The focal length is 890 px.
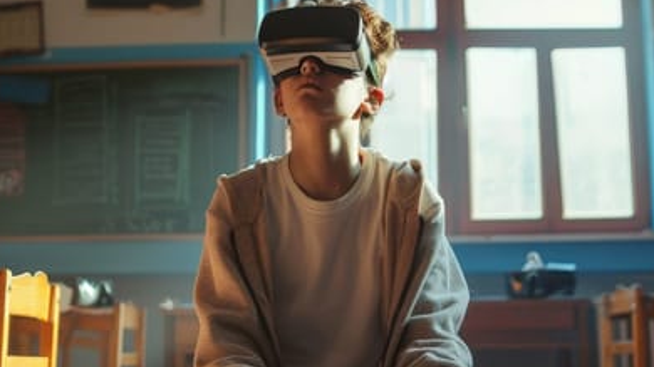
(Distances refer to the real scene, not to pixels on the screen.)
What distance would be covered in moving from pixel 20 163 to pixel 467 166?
206cm

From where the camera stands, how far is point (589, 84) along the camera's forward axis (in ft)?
13.9

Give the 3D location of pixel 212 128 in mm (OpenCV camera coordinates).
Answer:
(-523, -252, 4048)

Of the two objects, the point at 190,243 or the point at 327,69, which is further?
the point at 190,243

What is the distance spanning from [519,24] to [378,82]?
3.19 metres

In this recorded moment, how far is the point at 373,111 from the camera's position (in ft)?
4.24

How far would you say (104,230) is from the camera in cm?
402

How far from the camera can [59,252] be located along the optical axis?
399cm

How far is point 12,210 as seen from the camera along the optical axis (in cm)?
405

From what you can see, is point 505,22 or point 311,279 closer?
point 311,279

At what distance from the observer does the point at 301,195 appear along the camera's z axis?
120cm

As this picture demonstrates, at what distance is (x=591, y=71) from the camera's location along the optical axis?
167 inches

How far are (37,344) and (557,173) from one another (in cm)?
244

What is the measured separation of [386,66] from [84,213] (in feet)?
9.77

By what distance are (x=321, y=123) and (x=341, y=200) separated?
11 cm

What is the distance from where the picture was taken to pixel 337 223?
1197mm

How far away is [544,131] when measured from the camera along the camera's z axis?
4188 mm

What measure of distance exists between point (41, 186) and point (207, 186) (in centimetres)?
77

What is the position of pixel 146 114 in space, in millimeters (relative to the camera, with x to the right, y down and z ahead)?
(-826, -315, 4074)

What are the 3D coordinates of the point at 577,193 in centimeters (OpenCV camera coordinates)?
(118, 5, 419)

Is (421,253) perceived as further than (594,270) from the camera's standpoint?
No
